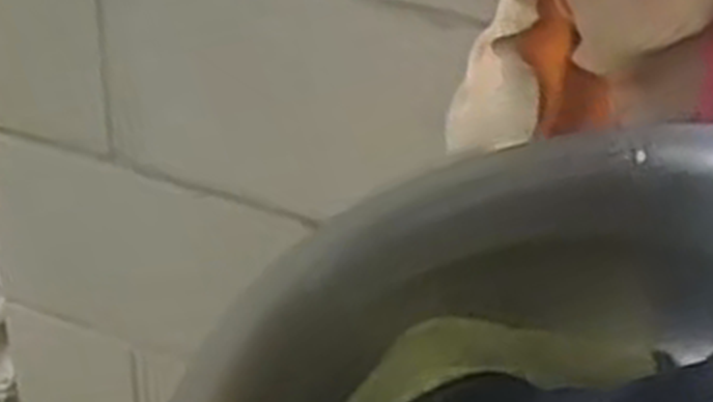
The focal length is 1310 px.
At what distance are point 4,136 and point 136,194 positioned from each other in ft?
0.396

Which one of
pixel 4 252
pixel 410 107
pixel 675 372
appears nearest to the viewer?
pixel 675 372

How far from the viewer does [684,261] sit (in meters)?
0.563

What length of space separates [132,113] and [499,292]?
45.8 cm

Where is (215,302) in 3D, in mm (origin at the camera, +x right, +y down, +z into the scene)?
(-113, 82, 1046)

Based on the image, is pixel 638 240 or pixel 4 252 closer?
pixel 638 240

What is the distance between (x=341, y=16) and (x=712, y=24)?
301 millimetres

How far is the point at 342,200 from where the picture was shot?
948 millimetres

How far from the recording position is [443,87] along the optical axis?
2.831ft

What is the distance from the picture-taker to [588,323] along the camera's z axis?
1.873 feet

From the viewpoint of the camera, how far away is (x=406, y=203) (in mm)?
571

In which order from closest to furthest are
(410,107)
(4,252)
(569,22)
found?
(569,22)
(410,107)
(4,252)

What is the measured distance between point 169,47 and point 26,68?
145 millimetres

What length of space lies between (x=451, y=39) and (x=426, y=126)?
0.278ft

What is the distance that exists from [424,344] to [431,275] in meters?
0.034

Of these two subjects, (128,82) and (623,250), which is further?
(128,82)

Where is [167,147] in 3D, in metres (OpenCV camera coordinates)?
(-0.141, -0.039, 0.966)

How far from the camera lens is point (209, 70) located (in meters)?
0.898

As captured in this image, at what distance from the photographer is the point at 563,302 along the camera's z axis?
57.1 cm

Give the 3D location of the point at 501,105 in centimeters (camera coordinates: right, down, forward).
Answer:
(7.5, -5.0, 69.0)

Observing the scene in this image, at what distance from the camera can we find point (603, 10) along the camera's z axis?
0.598 m

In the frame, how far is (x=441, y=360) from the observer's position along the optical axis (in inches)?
21.24

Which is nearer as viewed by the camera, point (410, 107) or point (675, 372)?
point (675, 372)
